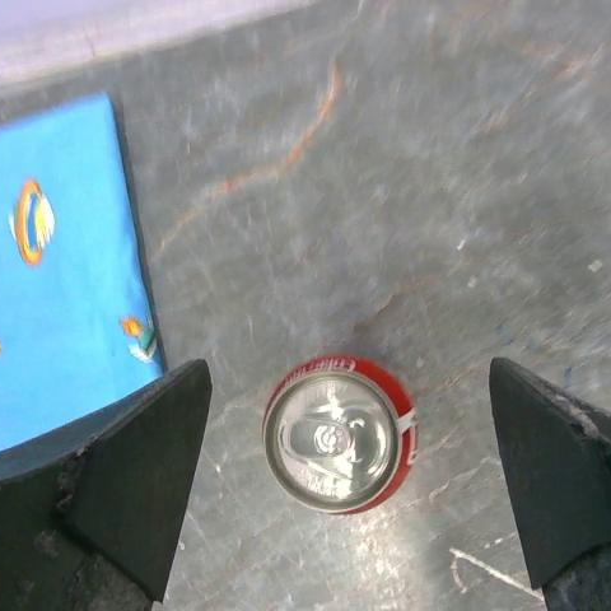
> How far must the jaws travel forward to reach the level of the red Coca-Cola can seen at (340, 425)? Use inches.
0.2
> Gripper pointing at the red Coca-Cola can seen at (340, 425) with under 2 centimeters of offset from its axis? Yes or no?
no
